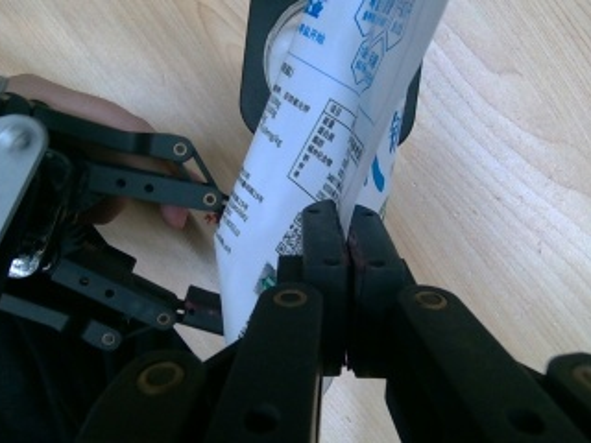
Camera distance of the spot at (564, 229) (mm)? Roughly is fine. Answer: 242
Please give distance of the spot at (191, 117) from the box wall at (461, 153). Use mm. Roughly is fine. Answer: No box wall visible
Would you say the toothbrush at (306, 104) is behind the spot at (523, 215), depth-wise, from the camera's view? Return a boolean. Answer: Toothbrush not found
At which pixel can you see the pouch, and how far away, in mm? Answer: (311, 139), 124 millimeters
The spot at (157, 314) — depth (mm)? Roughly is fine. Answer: 165
